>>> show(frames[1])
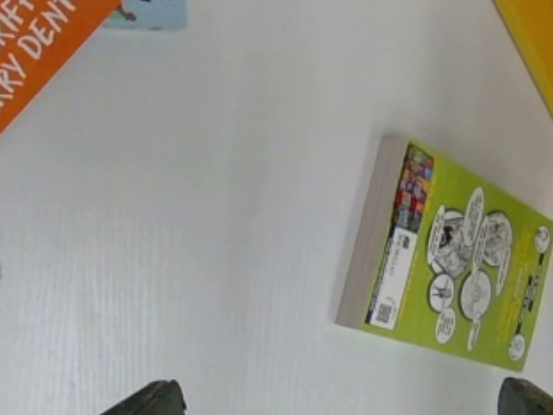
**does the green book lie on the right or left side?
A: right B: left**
A

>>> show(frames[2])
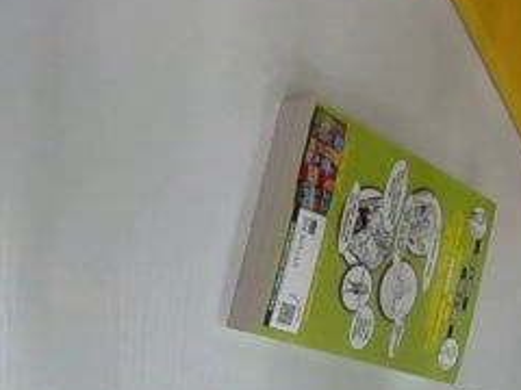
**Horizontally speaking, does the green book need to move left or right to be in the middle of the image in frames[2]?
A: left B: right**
A

